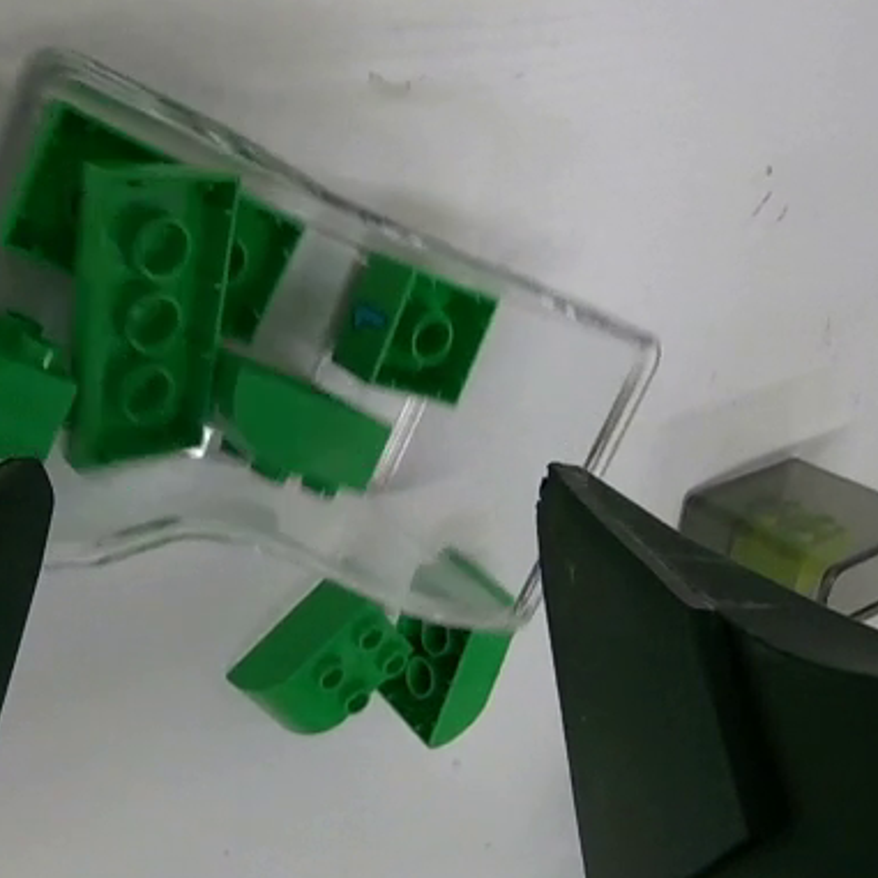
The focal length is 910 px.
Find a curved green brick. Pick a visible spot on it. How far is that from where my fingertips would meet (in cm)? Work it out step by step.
Where the fingertips would meet: at (274, 485), depth ≈ 14.9 cm
Curved green brick: at (314, 674), depth ≈ 26.2 cm
Ahead = object depth - fingertip depth = 26.2 - 14.9 = 11.3 cm
Right of the fingertips ≈ 0.7 cm
Down from the fingertips ≈ 6.7 cm
Straight-line distance = √(ahead² + right² + down²) = √(11.3² + 0.7² + 6.7²) = 13.2 cm
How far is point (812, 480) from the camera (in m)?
0.369
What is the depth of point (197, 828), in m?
0.290
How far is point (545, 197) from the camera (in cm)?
26.7
